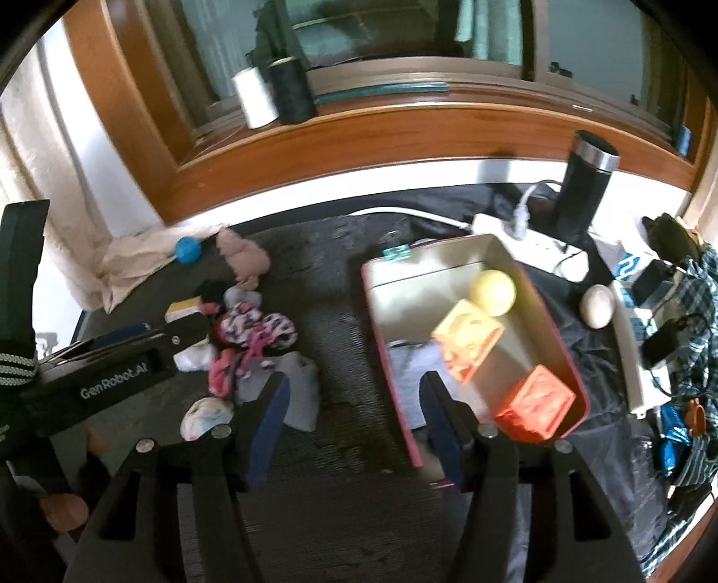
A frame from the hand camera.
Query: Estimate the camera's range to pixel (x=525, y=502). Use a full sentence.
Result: The photo places pixel (x=525, y=502) at a depth of 182 mm.
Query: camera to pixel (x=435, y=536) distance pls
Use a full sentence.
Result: Pixel (x=435, y=536) lies at roughly 187 mm from the camera.
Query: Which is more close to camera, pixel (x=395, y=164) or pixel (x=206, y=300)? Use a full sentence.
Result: Pixel (x=395, y=164) and pixel (x=206, y=300) differ in depth, and the closer of them is pixel (x=206, y=300).
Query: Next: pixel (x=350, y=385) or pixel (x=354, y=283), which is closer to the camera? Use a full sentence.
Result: In this photo, of pixel (x=350, y=385) and pixel (x=354, y=283), the one closer to the camera is pixel (x=350, y=385).
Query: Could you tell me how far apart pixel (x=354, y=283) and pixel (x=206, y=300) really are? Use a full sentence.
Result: Pixel (x=354, y=283) and pixel (x=206, y=300) are 210 mm apart.
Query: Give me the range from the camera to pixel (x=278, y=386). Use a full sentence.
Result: From the viewpoint of this photo, pixel (x=278, y=386) is 105 mm away.
